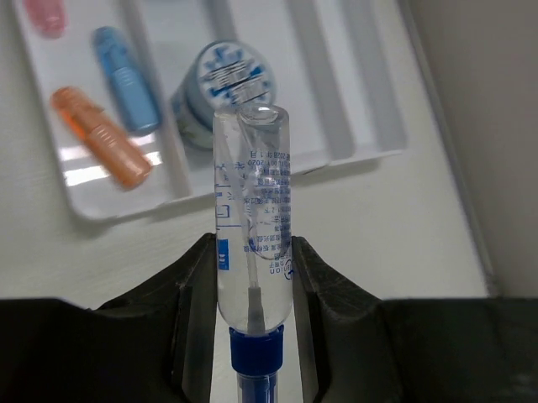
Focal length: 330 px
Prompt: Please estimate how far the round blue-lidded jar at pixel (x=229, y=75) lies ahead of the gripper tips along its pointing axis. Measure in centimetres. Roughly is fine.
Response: Still 14 centimetres.

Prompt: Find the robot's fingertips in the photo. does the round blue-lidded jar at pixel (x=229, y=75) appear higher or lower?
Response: The round blue-lidded jar at pixel (x=229, y=75) is higher in the photo.

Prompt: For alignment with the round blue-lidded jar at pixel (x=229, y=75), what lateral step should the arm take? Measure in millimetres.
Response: Best guess: 24 millimetres left.

